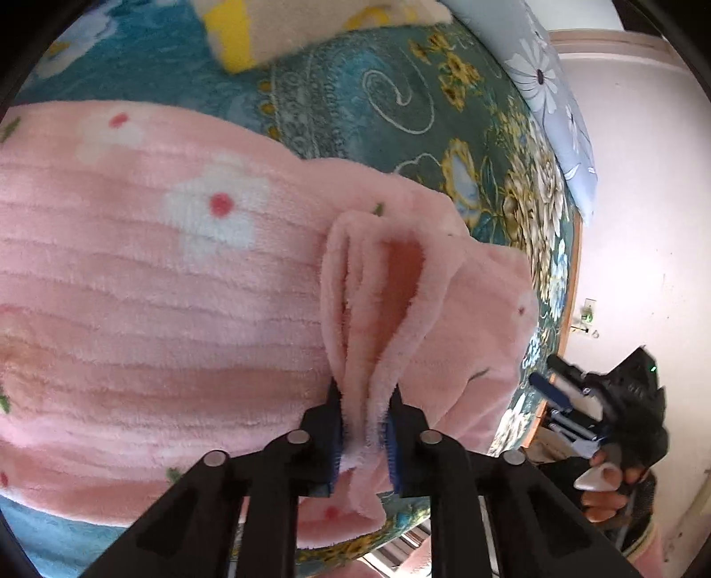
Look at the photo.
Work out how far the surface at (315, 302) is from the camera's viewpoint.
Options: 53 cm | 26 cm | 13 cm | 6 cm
13 cm
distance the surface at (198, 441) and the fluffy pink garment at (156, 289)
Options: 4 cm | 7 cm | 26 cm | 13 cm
7 cm
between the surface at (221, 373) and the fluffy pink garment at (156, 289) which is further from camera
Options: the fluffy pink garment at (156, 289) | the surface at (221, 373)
the surface at (221, 373)
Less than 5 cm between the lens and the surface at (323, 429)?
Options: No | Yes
No
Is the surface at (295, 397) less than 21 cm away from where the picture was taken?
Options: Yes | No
Yes
